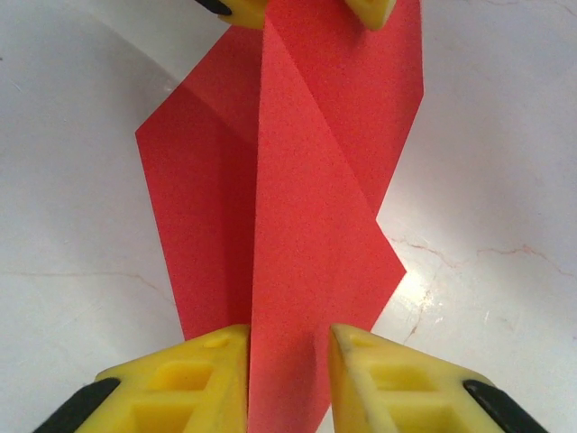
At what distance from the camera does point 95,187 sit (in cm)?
12.3

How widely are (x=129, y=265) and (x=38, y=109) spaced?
6.7cm

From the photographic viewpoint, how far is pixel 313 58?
98 mm

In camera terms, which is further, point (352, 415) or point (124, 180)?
point (124, 180)

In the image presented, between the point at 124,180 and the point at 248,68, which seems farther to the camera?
the point at 248,68

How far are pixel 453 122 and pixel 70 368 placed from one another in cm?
19.4

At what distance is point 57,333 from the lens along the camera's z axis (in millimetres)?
105

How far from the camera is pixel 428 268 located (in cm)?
14.8

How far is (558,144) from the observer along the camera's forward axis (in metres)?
0.201

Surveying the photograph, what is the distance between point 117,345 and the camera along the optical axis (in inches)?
4.25

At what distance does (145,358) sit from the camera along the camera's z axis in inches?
2.85

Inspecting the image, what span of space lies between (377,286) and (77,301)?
0.334 feet

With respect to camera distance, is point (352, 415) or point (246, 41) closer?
point (352, 415)

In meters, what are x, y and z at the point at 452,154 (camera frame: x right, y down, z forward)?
(0.082, -0.031, 0.175)

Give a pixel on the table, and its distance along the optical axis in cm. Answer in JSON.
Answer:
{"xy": [425, 280], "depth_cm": 14.5}

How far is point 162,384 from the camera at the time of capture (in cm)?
7.2

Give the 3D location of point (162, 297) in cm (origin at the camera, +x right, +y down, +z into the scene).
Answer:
(-4.1, 2.7, 11.6)

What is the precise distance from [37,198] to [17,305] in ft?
0.114
